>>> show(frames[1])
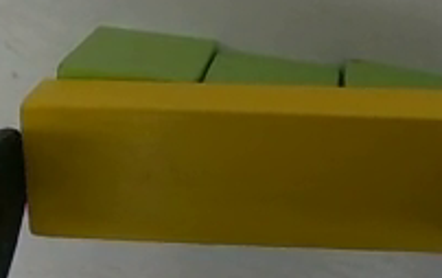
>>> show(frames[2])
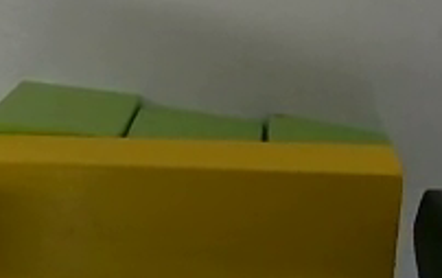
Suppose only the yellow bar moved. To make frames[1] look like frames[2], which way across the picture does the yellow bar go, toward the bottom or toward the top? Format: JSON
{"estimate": "toward the bottom"}
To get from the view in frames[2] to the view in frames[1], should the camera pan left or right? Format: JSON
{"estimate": "left"}
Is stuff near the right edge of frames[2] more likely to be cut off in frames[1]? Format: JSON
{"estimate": "yes"}
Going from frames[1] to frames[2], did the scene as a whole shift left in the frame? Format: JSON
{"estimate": "yes"}
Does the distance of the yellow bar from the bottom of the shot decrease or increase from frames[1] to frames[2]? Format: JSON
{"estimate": "decrease"}
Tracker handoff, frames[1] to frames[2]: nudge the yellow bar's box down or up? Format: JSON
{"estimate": "down"}
